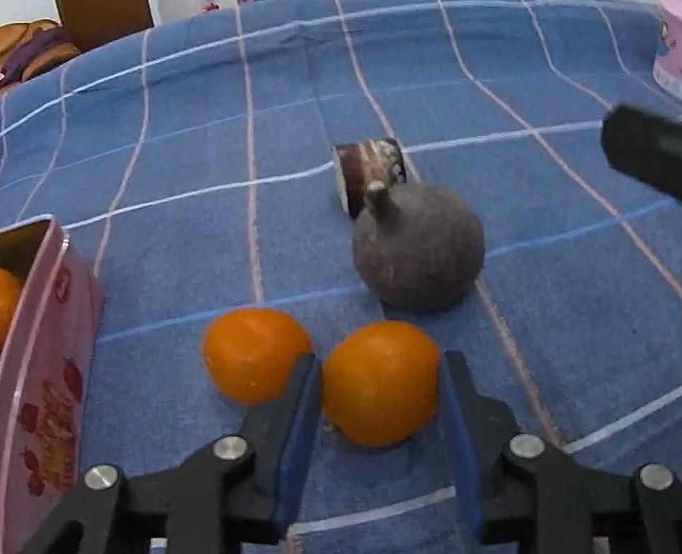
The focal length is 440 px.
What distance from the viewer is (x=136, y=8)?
3212 millimetres

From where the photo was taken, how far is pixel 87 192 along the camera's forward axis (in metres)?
0.258

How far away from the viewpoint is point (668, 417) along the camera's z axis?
0.118 meters

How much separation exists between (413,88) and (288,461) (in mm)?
294

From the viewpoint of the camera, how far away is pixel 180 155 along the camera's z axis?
27.2cm

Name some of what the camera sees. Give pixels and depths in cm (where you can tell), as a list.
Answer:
- stub stem [418,250]: 14.2 cm
- pink rectangular metal tin [35,409]: 11.9 cm
- small dark cylindrical tin [370,173]
- round orange tangerine [381,382]: 11.4 cm

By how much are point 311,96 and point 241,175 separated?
0.103 meters

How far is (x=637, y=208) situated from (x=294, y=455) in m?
0.208

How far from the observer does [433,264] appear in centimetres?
14.3

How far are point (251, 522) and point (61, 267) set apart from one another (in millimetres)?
143

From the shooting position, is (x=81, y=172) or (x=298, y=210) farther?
(x=81, y=172)

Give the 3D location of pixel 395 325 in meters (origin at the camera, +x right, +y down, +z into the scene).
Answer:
(0.016, 0.015, 0.128)

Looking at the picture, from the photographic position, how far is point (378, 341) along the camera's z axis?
12.2 cm

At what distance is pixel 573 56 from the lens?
325mm

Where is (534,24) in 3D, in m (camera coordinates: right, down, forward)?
(0.173, -0.231, 0.322)

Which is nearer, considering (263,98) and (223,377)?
(223,377)

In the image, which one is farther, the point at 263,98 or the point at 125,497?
the point at 263,98

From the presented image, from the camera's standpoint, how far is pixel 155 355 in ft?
0.541
